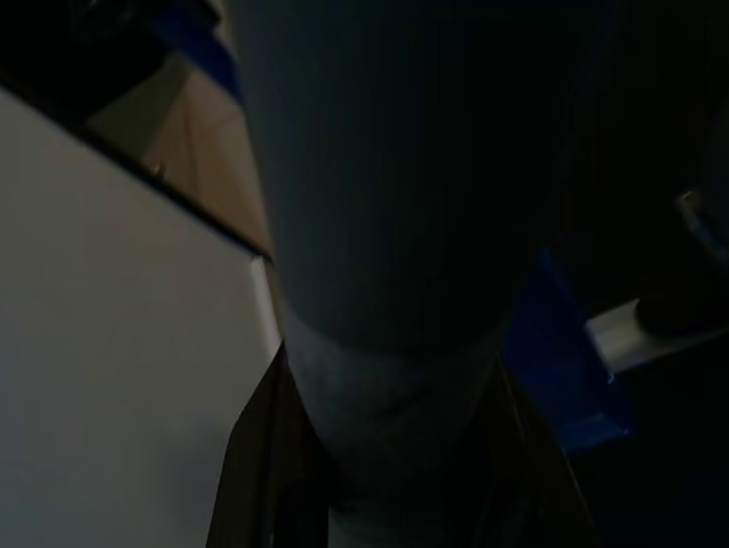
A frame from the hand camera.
Q: I'd like the distance from the camera to the point at (285, 424). Report lengths in cm.
A: About 6.8 centimetres from the camera.
Q: depth of the point at (409, 423)
Report lengths in cm.
A: Roughly 6.4 centimetres.
Q: Where along the depth axis is the point at (441, 404), counting from the camera? Report lengths in cm.
A: Close to 6.3 centimetres.
Q: Report the depth value at the point at (382, 420). Report lengths in cm.
A: I'd say 6.3 centimetres.
Q: camera to the point at (433, 517) distance pls
Report lengths in cm.
A: Looks like 7.7 centimetres.
Q: How far into the scene is the point at (270, 511), counting from the camera? Report lengths in cm.
A: It's roughly 6.1 centimetres from the lens.
